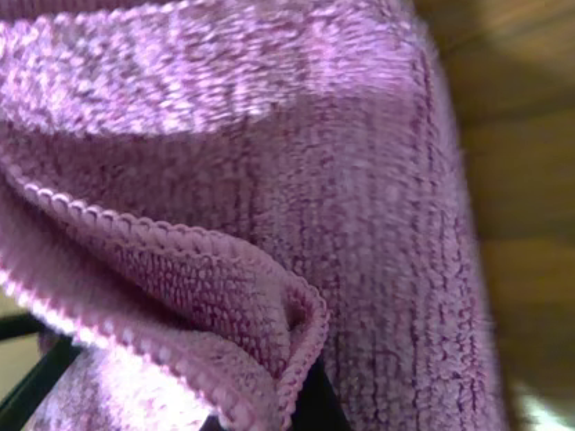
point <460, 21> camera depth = 9.4 cm
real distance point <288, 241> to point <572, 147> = 6.5 cm
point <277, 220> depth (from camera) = 11.8 cm
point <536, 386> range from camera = 9.0 cm
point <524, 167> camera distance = 8.9 cm
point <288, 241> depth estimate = 11.7 cm
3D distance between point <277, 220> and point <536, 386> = 6.8 cm
